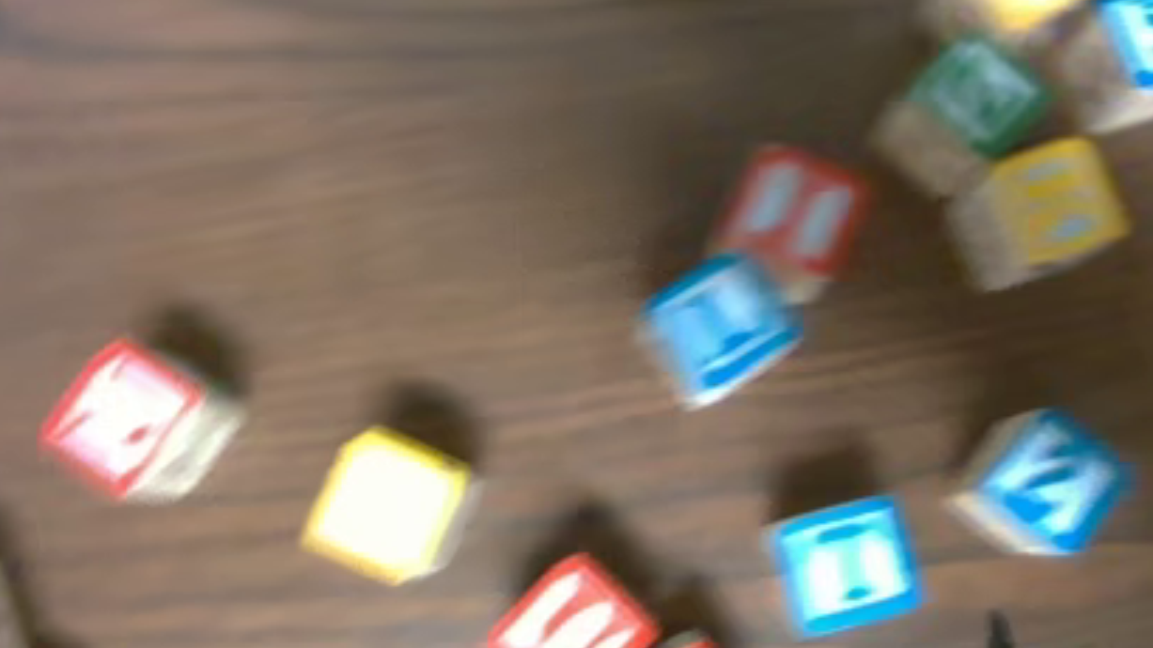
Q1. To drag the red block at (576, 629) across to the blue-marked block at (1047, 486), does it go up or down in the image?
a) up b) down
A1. a

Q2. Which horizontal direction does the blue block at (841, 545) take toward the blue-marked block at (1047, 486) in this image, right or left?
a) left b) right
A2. b

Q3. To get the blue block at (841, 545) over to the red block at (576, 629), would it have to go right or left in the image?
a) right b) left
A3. b

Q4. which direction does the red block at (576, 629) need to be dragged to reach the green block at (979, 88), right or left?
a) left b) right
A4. b

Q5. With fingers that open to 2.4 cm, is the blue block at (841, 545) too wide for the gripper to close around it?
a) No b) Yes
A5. b

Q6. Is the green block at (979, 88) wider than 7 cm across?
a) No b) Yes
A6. a

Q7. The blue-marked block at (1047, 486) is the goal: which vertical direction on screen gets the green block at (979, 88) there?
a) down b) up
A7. a

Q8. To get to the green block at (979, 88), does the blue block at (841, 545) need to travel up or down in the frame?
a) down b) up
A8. b

